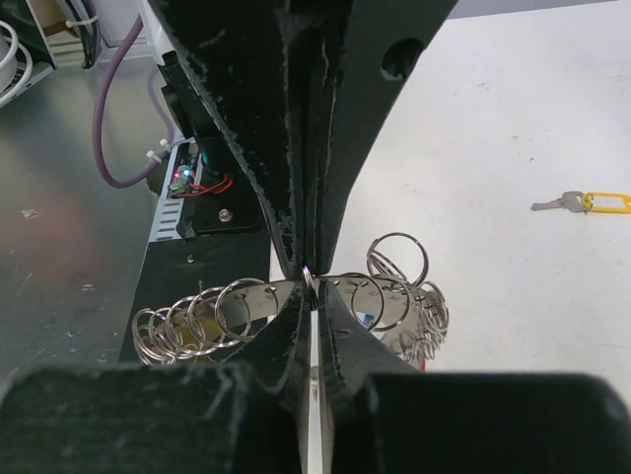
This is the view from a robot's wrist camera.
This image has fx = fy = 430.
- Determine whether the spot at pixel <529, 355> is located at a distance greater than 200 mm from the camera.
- yes
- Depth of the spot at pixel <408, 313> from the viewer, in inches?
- It's about 6.9 in away.
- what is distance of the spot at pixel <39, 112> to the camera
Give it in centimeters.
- Close to 59.2 cm.
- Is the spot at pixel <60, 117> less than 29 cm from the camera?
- no
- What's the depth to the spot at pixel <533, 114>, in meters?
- I'd estimate 0.477 m.
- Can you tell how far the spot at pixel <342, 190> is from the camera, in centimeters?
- The spot at pixel <342, 190> sits about 10.5 cm away.
